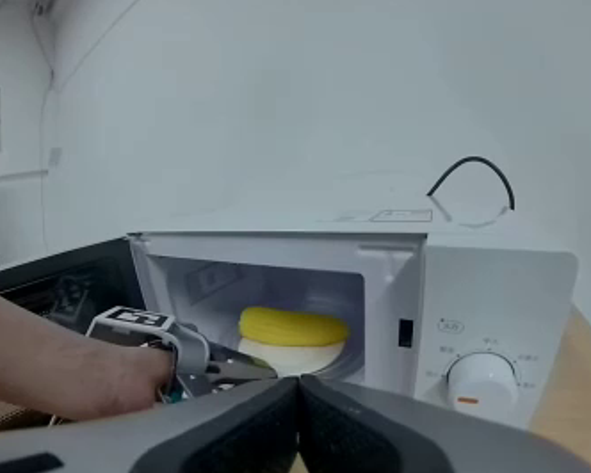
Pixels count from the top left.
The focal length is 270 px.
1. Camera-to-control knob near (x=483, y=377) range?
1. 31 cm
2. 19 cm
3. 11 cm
3.
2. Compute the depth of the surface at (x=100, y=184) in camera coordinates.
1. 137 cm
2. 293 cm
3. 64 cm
1.
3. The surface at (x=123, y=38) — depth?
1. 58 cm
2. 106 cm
2.
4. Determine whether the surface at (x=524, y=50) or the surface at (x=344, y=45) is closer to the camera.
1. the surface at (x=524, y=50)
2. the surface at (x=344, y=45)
1.
